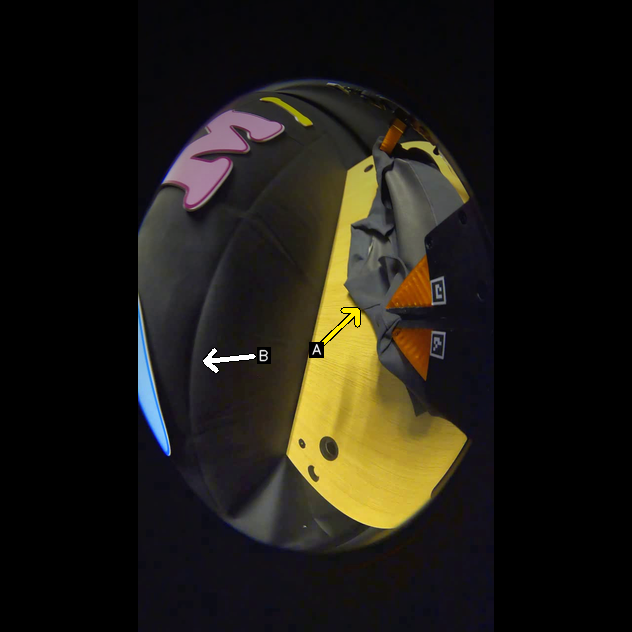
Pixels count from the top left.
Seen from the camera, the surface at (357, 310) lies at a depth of twenty-nine centimetres.
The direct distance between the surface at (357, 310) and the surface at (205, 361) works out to twenty-nine centimetres.
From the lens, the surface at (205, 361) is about fourteen centimetres away.
